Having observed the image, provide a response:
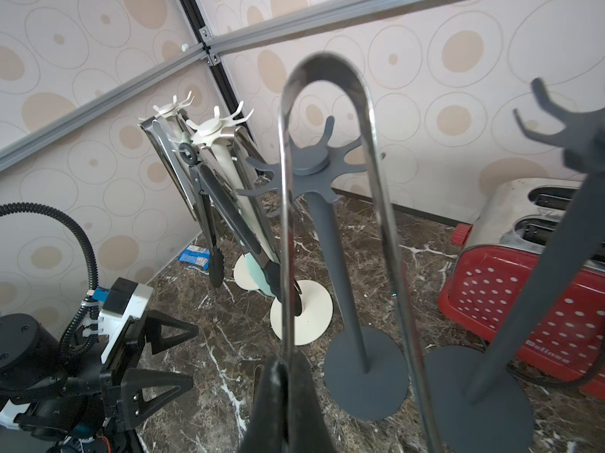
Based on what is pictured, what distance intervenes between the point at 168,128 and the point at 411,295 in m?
0.517

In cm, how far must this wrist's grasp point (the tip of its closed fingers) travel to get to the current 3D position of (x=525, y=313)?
21.0

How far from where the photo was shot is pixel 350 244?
2.091ft

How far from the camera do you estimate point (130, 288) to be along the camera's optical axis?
1.011 feet

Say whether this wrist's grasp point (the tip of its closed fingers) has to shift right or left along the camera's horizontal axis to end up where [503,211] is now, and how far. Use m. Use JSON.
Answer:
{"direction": "right", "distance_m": 0.278}

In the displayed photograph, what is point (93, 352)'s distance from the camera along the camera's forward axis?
0.305 metres

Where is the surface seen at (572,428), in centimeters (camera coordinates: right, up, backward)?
(34.3, -24.1, -35.0)

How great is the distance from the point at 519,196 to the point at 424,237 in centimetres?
23.6

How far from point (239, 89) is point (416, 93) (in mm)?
551

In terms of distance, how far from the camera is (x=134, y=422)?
0.286 meters

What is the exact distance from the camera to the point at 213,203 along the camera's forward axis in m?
0.289

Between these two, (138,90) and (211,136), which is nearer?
(211,136)

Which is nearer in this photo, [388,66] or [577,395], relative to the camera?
[577,395]

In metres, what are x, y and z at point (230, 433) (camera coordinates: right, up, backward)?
(-0.126, -0.335, -0.435)

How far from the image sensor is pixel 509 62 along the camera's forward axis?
1.312 feet

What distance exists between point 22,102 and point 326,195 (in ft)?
2.389

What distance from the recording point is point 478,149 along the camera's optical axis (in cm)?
50.9

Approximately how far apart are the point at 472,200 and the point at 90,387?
73.4 centimetres

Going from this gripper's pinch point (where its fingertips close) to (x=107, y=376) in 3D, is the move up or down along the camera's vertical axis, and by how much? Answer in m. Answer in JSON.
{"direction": "down", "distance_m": 0.113}

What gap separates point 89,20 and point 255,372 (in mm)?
806

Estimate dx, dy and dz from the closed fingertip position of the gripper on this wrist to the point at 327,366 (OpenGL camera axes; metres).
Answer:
(0.049, -0.187, -0.370)

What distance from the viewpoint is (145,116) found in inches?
26.60

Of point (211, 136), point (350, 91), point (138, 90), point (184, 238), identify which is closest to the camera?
point (350, 91)

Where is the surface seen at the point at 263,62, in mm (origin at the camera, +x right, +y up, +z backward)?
(-108, 415, -675)

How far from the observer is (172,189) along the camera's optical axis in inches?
31.19

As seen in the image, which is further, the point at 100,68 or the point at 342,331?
the point at 100,68

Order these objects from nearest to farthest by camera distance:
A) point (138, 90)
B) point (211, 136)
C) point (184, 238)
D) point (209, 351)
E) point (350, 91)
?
point (350, 91) → point (211, 136) → point (209, 351) → point (138, 90) → point (184, 238)
